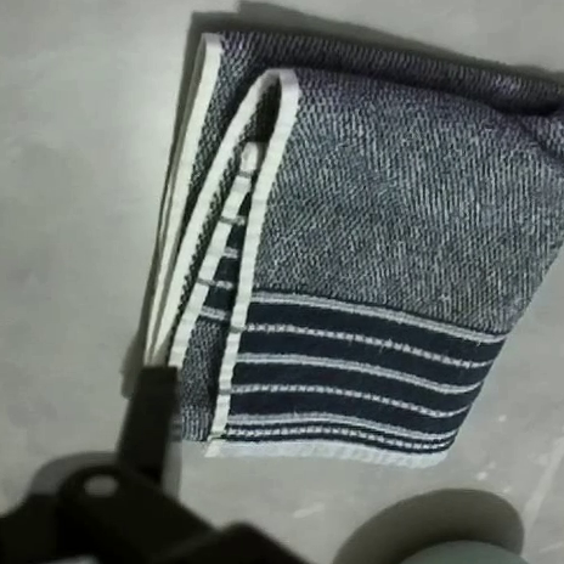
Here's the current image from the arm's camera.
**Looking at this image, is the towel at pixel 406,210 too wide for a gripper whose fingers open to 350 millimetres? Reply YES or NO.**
NO.

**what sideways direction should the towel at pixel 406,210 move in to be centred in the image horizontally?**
Left.

